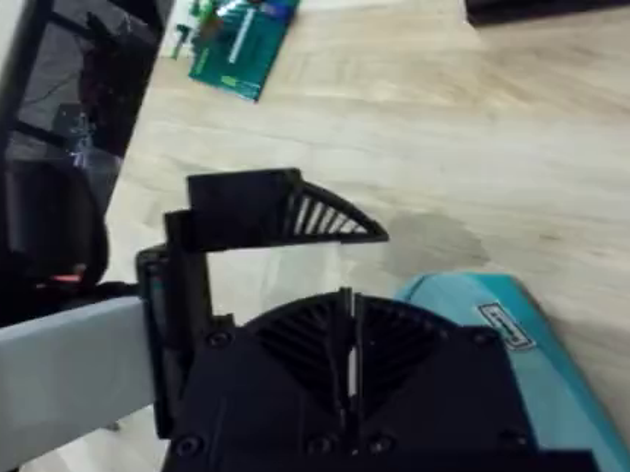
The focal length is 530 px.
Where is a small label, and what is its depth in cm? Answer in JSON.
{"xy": [518, 341], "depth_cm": 29.6}
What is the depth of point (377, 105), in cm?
46.4
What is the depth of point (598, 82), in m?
0.342
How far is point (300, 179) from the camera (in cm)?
27.3
